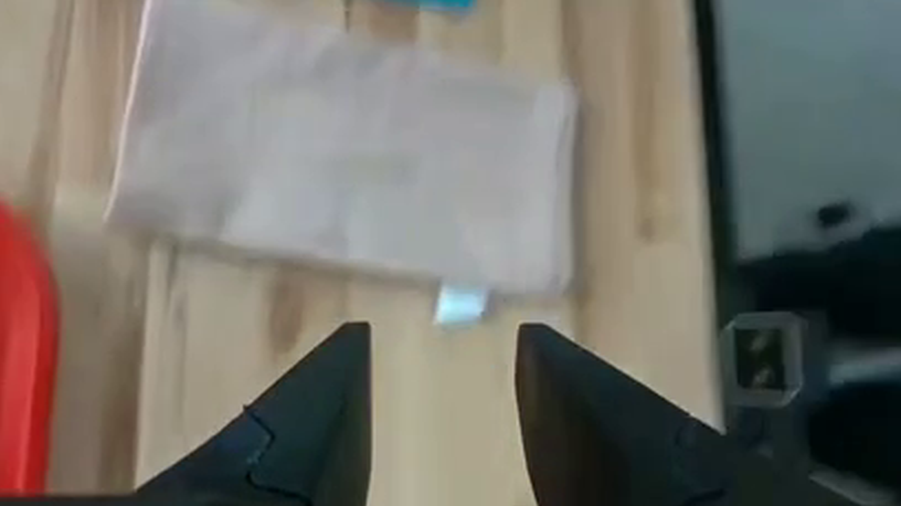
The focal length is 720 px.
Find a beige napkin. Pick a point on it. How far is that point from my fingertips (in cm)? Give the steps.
Where the fingertips would meet: at (455, 363), depth ~ 11.0 cm
Beige napkin: at (327, 146), depth ~ 37.2 cm
Ahead = object depth - fingertip depth = 37.2 - 11.0 = 26.2 cm
Right of the fingertips ~ -4.2 cm
Down from the fingertips ~ -6.6 cm
Straight-line distance = sqrt(ahead**2 + right**2 + down**2) = sqrt(26.2**2 + (-4.2)**2 + (-6.6)**2) = 27.3 cm
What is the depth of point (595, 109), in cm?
42.7
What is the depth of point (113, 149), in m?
0.34
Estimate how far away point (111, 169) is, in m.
0.34
